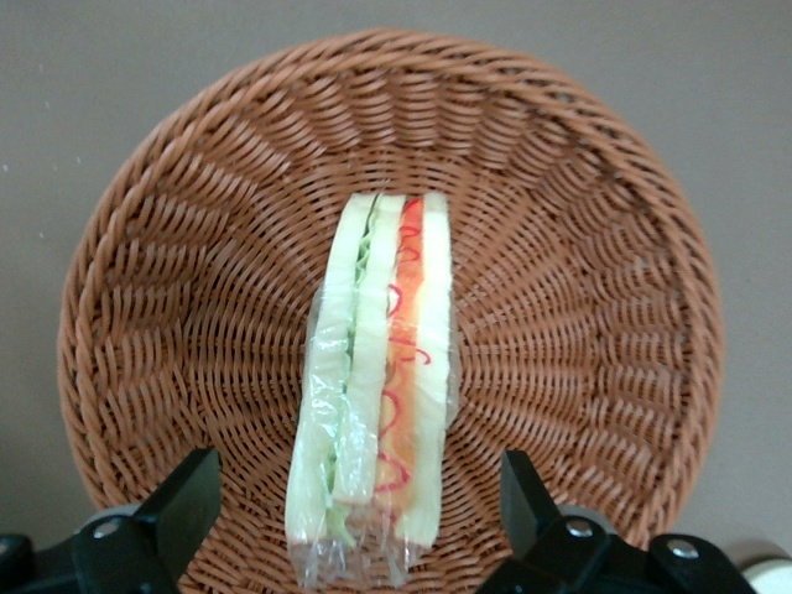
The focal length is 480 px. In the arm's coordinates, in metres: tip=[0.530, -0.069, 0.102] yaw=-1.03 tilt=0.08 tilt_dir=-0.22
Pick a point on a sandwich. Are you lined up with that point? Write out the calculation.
Sandwich: pixel (379, 371)
Where the gripper would land: (363, 456)
Error right in the picture: about 0.005 m
Error up in the picture: about 0.027 m
Picture right, in the arm's axes = (cos(yaw), sin(yaw)) = (cos(-1.03), sin(-1.03)) = (0.515, -0.857)
Picture up, in the arm's axes = (-sin(yaw), cos(yaw)) = (0.857, 0.515)
Move = error right * picture right + error up * picture up = 0.005 * (0.515, -0.857) + 0.027 * (0.857, 0.515) = (0.026, 0.010) m
New position = tip + move = (0.530, -0.069) + (0.026, 0.010) = (0.556, -0.059) m
Length of the move = sqrt(0.026^2 + 0.010^2) = 0.028 m
Lined up (within 0.02 m)? 0.028 >= 0.02, so no
